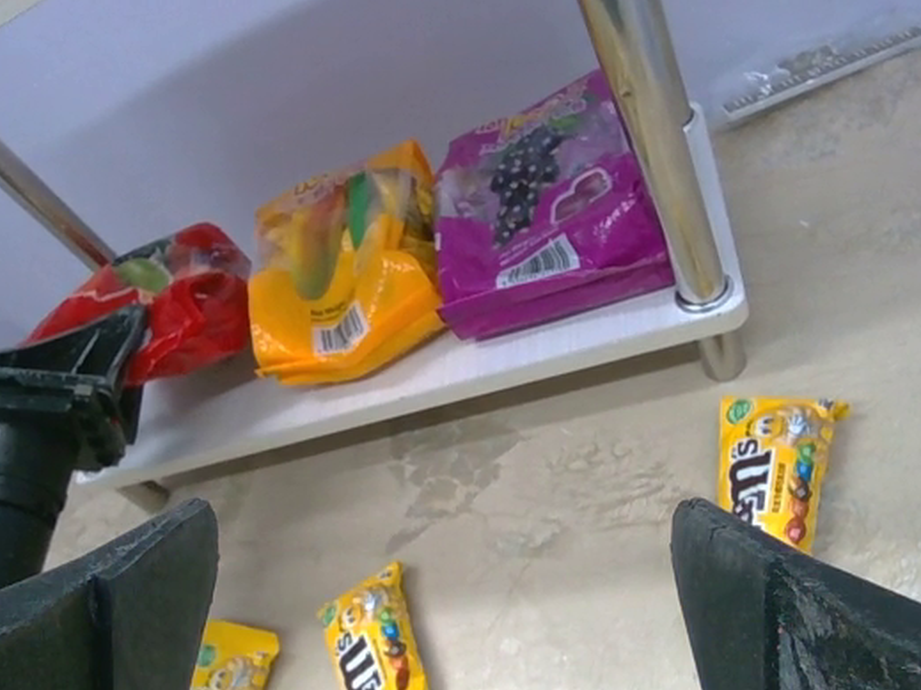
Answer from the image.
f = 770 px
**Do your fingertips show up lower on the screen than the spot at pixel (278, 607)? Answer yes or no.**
No.

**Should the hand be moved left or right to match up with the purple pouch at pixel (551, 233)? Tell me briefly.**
Right for the purple pouch at pixel (551, 233).

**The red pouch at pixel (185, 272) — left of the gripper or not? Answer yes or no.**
Yes

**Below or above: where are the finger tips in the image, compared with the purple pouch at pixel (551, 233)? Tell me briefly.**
In the image, the finger tips are below the purple pouch at pixel (551, 233).

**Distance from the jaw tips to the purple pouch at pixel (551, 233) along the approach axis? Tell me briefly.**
27.3cm from the fingertips.

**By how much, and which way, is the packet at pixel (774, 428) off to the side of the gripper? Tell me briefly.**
For the packet at pixel (774, 428): 16.5cm to the right.

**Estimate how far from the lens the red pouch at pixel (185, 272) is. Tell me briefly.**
About 52.9cm from the camera.

